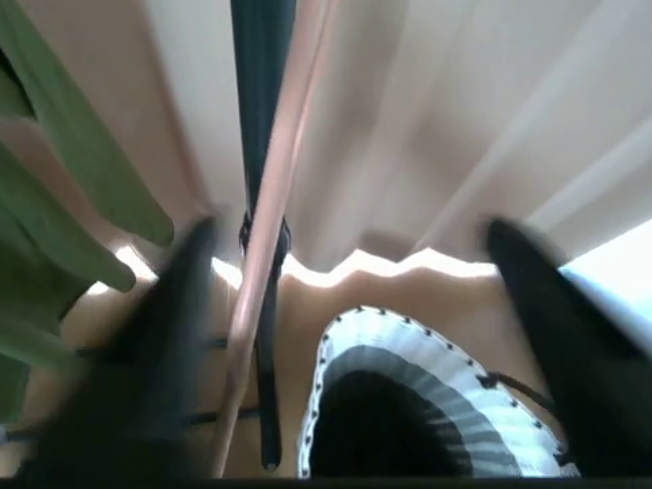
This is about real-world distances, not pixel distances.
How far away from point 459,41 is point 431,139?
8.90 inches

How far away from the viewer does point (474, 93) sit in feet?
2.068

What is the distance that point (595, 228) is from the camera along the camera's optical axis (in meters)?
0.986

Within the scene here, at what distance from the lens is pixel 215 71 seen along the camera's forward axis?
1.624 ft

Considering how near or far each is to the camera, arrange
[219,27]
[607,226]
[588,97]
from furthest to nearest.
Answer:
[607,226] > [588,97] > [219,27]

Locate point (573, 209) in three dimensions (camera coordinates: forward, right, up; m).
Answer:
(0.956, 0.536, 0.075)

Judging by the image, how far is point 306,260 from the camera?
105.9 centimetres

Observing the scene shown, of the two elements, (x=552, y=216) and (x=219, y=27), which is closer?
(x=219, y=27)

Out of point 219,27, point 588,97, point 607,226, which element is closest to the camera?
point 219,27

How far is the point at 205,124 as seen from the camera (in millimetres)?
565

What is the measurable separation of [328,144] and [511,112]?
0.290 m

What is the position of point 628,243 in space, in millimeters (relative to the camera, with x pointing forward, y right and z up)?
(920, 630, 2)

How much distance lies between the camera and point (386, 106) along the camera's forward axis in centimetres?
63.1

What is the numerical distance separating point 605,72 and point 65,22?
25.95 inches

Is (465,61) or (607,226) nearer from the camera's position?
(465,61)

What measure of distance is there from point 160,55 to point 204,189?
0.930ft

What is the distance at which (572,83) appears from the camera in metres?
0.627

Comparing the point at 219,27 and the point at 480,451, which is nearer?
the point at 219,27

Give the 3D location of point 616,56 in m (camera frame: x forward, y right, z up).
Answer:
(0.592, 0.390, 0.253)

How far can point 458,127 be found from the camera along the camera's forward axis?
71.6cm

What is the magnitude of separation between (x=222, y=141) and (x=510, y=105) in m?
0.434

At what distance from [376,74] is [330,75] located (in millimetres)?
59

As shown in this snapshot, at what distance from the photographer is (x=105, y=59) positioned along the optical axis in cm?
44.1
